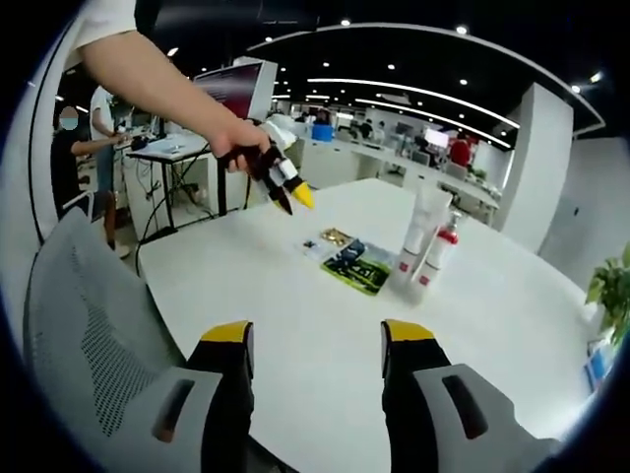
[INFO] depth reading for point (x=465, y=254): 545 millimetres
[INFO] real distance point (x=353, y=111) to point (x=360, y=306): 5884 millimetres
[INFO] nearer to lens (point (x=232, y=240) / point (x=332, y=409)): Point (x=332, y=409)
[INFO] point (x=281, y=255) z distance from camera: 401 millimetres
[INFO] point (x=260, y=70) camera depth: 439 millimetres
[INFO] est. distance point (x=260, y=70) to point (x=281, y=255): 511 millimetres
